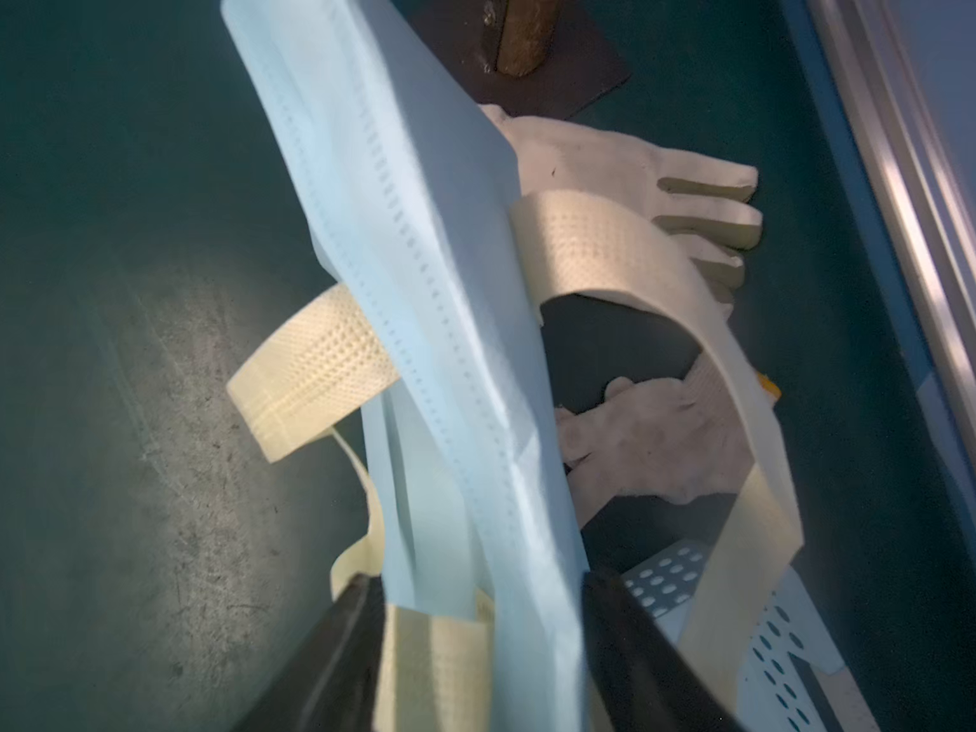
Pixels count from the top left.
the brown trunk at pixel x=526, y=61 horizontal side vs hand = right
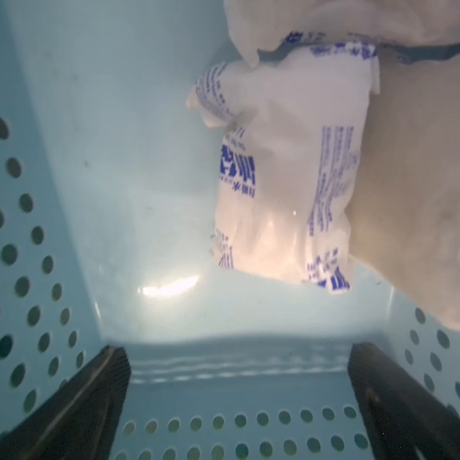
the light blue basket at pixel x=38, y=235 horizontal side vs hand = left
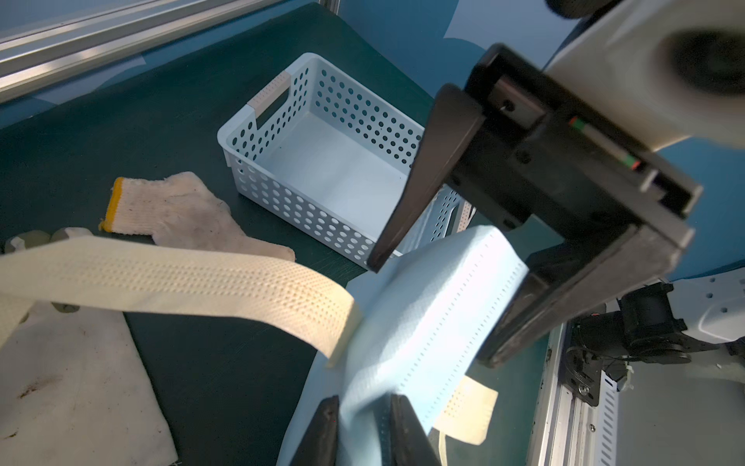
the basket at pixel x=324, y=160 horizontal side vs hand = left
